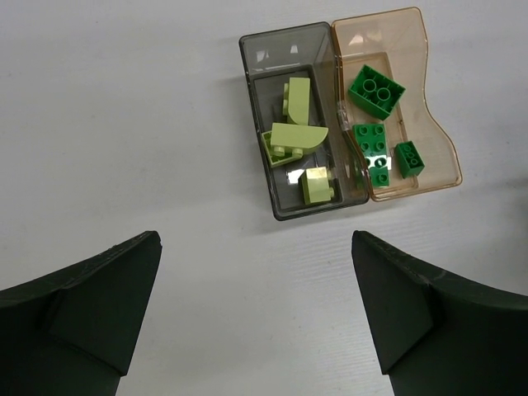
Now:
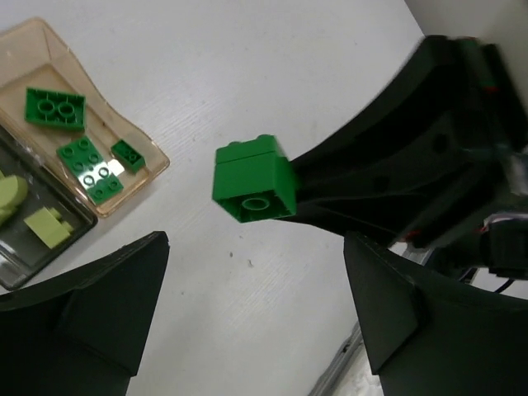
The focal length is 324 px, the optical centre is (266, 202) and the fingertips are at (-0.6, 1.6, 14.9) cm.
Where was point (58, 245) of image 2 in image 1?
[312, 204]
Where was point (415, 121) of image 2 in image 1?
out of view
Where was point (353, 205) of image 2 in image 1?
out of view
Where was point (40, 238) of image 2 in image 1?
[308, 189]
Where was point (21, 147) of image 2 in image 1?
[340, 109]
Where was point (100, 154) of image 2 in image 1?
[386, 146]
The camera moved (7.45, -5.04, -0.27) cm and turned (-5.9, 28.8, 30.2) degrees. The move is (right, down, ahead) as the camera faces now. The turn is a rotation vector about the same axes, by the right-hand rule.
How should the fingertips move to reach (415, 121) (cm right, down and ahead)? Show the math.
Match in image 1: out of view, so can't triangulate
Estimated depth: about 15.1 cm
Right of the camera = (x - centre x) * depth / focal length = (415 - 266) * 15.1 / 324 = 6.9 cm
Down from the camera = (y - centre y) * depth / focal length = (121 - 202) * 15.1 / 324 = -3.8 cm
Offset = (right, down, depth) - fingertips = (6.9, -3.8, 15.1) - (-0.6, 1.6, 14.9) = (7.5, -5.4, 0.2) cm
Would closing now pinch that exact spot? no
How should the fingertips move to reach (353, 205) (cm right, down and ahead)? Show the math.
Match in image 1: out of view, so can't triangulate
Estimated depth: about 17.9 cm
Right of the camera = (x - centre x) * depth / focal length = (353 - 266) * 17.9 / 324 = 4.8 cm
Down from the camera = (y - centre y) * depth / focal length = (205 - 202) * 17.9 / 324 = 0.2 cm
Offset = (right, down, depth) - fingertips = (4.8, 0.2, 17.9) - (-0.6, 1.6, 14.9) = (5.4, -1.4, 3.0) cm
Would closing now pinch that exact spot? no
